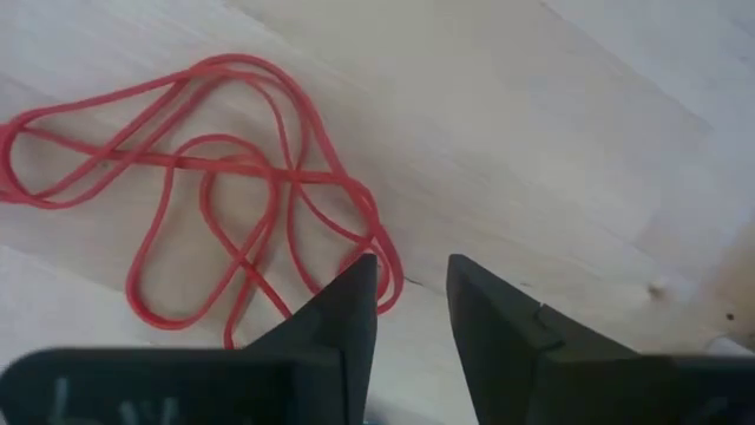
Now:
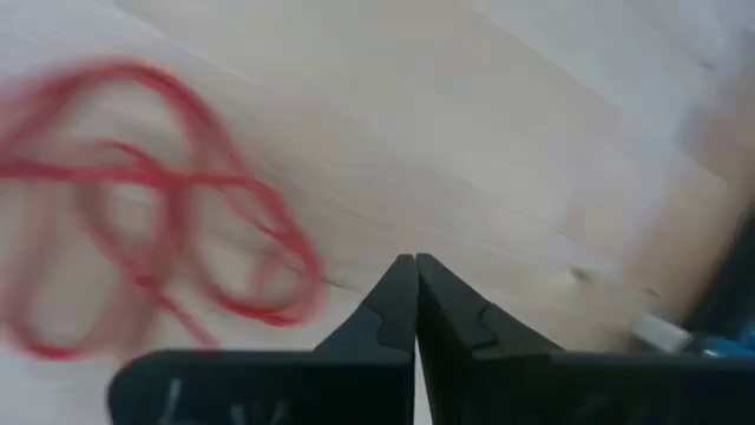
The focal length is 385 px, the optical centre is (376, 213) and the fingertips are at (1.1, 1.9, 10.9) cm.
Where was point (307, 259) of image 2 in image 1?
[388, 255]
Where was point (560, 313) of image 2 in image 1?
[634, 327]
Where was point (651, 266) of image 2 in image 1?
[731, 289]
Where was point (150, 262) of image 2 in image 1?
[252, 248]
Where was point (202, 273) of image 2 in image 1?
[297, 262]
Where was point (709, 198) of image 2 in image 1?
out of view
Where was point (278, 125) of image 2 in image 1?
[375, 128]
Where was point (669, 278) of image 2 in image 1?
[748, 304]
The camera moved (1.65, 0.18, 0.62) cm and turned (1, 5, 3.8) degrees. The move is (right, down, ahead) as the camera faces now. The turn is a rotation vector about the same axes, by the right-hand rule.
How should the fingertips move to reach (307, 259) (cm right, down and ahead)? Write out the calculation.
Same point in image 1: (388, 255)
Lens distortion: small
With the camera's turn undone = (388, 255) rotated by (-1, -5, -3.8) degrees = (357, 262)
Shift in x = 357 - 307 = 50 px
Pixels from centre = 357 - 376 = -19 px
Depth = (focal length * move right - pixels from centre * move ahead) / shift = (385 * 1.65 - (-19) * 0.62) / 50 = (635.25 - (-11.78)) / 50 = 647.03 / 50 = 12.9 cm
Right of the camera = (x - centre x) * depth / focal length = (307 - 376) * 12.9 / 385 = -2.3 cm
Down from the camera = (y - centre y) * depth / focal length = (259 - 213) * 12.9 / 385 = 1.5 cm
Offset = (right, down, depth) - fingertips = (-2.3, 1.5, 12.9) - (1.1, 1.9, 10.9) = (-3.4, -0.4, 2.0) cm
If I closed now, would that point be between the fingertips? no
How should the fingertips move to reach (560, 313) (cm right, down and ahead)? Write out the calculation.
Same point in image 1: (634, 327)
Lens distortion: small
With the camera's turn undone = (634, 327) rotated by (-1, -5, -3.8) degrees = (596, 313)
Shift in x = 596 - 560 = 36 px
Pixels from centre = 596 - 376 = 220 px
Depth = (focal length * move right - pixels from centre * move ahead) / shift = (385 * 1.65 - 220 * 0.62) / 36 = (635.25 - 136.4) / 36 = 498.85 / 36 = 13.9 cm
Right of the camera = (x - centre x) * depth / focal length = (560 - 376) * 13.9 / 385 = 6.6 cm
Down from the camera = (y - centre y) * depth / focal length = (313 - 213) * 13.9 / 385 = 3.6 cm
Offset = (right, down, depth) - fingertips = (6.6, 3.6, 13.9) - (1.1, 1.9, 10.9) = (5.5, 1.7, 3.0) cm
If I closed now, would that point be between the fingertips? no
